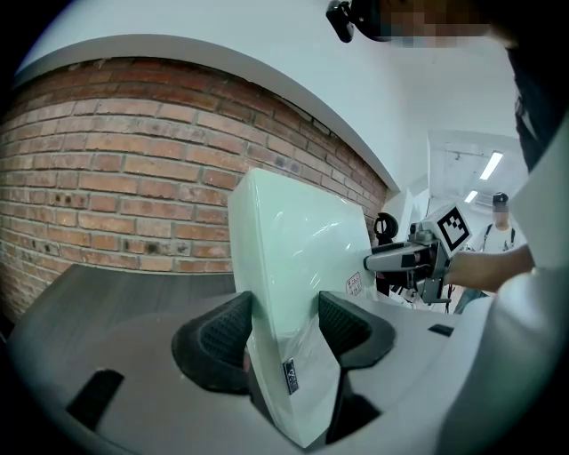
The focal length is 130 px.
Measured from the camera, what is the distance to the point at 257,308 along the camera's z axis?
0.277 ft

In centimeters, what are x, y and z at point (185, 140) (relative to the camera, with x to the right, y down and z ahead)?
(-29.2, -25.3, 29.6)

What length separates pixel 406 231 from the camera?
1206mm

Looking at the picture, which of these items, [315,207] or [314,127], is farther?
[314,127]

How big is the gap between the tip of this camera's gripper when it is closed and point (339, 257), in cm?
5.1

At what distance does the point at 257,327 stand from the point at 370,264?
161 mm

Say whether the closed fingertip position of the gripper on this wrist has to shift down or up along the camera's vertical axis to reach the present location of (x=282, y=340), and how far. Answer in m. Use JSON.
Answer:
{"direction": "down", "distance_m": 0.024}

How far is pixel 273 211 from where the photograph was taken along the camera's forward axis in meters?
0.096

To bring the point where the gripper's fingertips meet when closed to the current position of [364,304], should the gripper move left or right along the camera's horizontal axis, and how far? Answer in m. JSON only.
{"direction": "right", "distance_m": 0.036}

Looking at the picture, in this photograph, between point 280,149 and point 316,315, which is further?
point 280,149

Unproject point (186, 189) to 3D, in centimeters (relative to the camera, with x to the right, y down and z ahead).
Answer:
(-29.4, -11.2, 33.5)

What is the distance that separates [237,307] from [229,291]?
0.371m

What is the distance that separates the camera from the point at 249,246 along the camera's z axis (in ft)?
0.307

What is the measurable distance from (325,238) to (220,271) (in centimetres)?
45.5

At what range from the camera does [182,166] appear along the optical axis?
313 millimetres

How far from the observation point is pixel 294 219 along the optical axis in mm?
103

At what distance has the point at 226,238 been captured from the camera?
43.6 centimetres

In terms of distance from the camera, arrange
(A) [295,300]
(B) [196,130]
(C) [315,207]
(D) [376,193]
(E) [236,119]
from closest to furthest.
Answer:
(A) [295,300] → (C) [315,207] → (B) [196,130] → (E) [236,119] → (D) [376,193]

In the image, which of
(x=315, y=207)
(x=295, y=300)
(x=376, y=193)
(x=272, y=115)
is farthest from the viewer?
(x=376, y=193)

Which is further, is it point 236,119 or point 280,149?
point 280,149

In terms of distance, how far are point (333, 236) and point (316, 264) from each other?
0.107 feet

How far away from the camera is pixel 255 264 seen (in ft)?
0.286

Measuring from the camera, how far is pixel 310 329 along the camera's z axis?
0.297ft

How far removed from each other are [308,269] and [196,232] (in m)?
0.410

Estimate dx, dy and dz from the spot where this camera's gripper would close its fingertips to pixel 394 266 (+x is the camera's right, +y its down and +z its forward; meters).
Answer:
(0.146, 0.002, 0.047)

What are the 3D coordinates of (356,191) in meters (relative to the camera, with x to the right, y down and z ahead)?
(0.448, -0.231, 0.786)

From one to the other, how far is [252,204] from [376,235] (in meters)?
1.036
